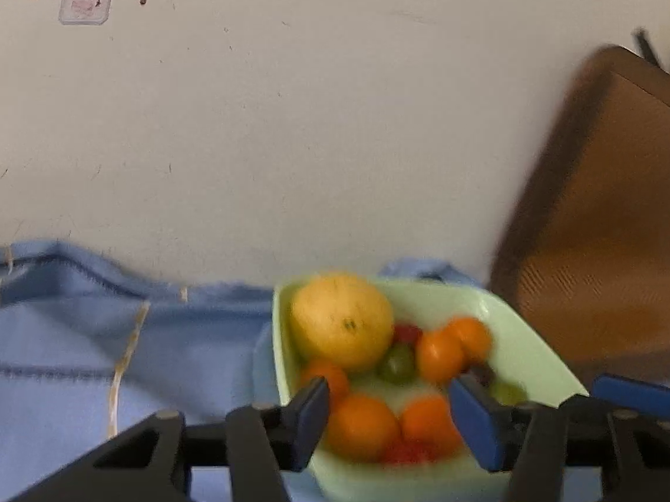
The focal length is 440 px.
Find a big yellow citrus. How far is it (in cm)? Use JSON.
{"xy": [340, 321], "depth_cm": 25.0}
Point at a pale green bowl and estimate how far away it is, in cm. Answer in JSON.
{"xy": [533, 350], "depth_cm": 28.6}
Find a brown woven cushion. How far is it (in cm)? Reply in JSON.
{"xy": [621, 232], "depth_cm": 41.3}
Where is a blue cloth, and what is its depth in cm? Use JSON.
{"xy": [32, 350], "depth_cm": 19.8}
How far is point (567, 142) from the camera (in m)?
0.323
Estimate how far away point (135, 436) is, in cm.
8.0
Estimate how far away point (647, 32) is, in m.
0.314
